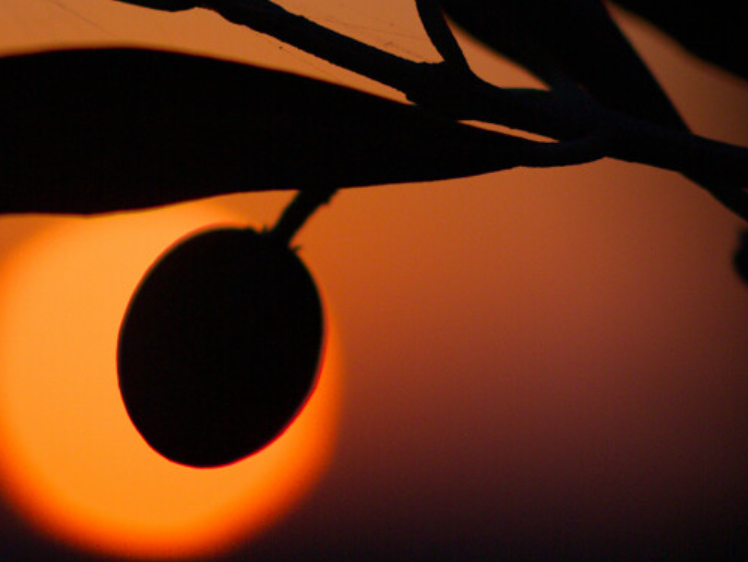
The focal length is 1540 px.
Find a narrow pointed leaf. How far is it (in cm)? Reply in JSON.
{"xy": [110, 140], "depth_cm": 9.5}
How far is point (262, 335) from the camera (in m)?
0.122
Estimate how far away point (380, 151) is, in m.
0.097
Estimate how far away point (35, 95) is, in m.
0.093
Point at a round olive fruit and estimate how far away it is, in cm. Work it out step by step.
Pixel: (220, 344)
Edges: (180, 462), (262, 232)
Size in the image = sqrt((262 - 180)^2 + (462 - 232)^2) = 244 px
Physical size ≈ 1.9 cm
Distance = focal length * physical size / size in the image = 1540 * 1.9 / 244 = 12.0 cm
